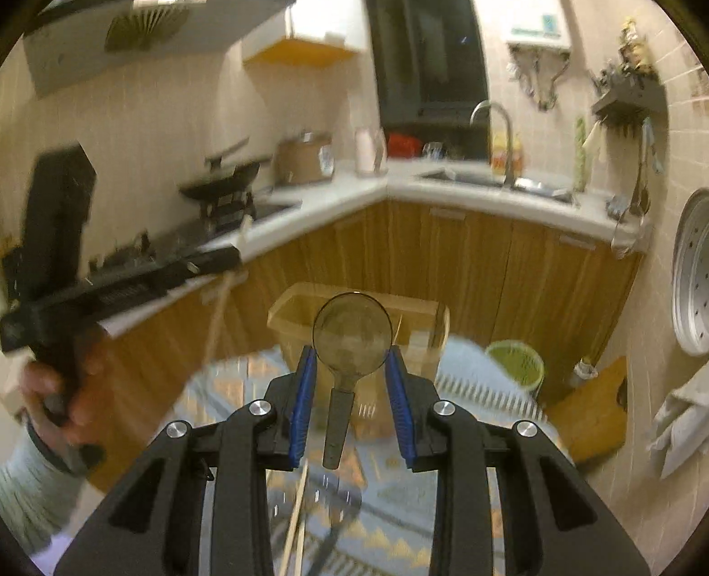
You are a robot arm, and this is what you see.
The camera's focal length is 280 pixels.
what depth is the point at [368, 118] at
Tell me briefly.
Depth: 57.1 in.
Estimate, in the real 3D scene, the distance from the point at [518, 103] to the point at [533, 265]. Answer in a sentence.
I get 34.2 in.
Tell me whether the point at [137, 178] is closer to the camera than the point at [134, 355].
No.
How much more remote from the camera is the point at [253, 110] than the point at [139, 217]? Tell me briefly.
by 9.9 in
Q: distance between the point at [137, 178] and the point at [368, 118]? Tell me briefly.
50.5 in
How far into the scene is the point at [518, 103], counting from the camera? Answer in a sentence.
It's 38.7 in away.
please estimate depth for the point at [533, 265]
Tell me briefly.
Close to 33.5 in.
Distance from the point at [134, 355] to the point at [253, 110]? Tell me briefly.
Just about 46.2 in.
